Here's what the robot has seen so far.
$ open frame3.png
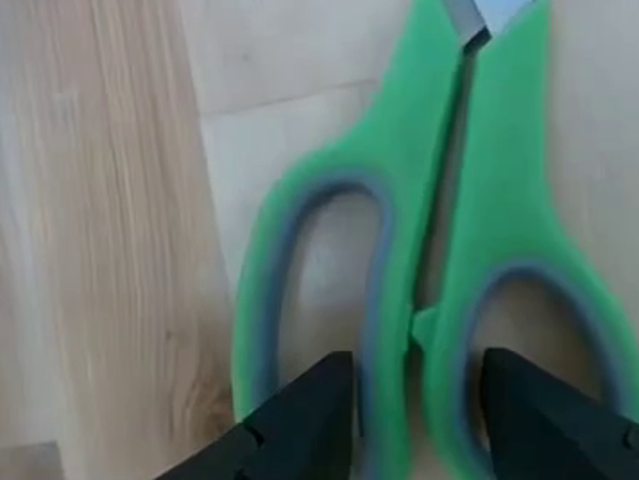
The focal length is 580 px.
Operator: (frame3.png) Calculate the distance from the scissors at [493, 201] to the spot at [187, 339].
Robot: 66mm or so.
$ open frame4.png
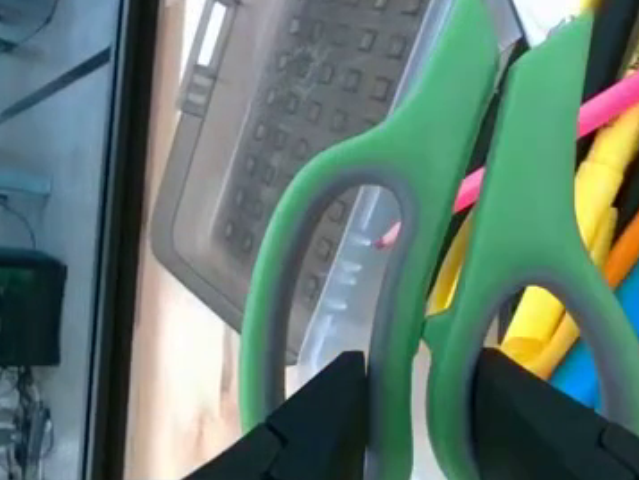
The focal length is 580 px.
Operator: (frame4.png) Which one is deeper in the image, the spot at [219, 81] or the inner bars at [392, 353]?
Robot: The spot at [219, 81] is more distant.
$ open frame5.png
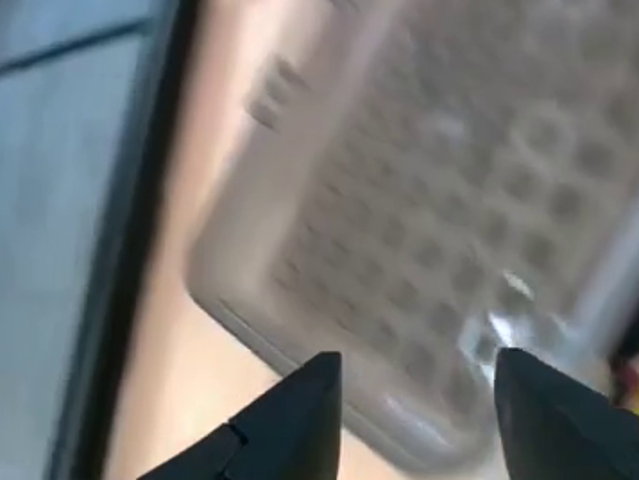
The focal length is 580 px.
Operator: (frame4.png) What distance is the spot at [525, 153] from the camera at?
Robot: Its depth is about 97mm.
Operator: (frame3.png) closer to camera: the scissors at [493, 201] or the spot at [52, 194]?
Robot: I'd say the scissors at [493, 201].
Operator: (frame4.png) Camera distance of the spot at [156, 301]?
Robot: 351mm or so.
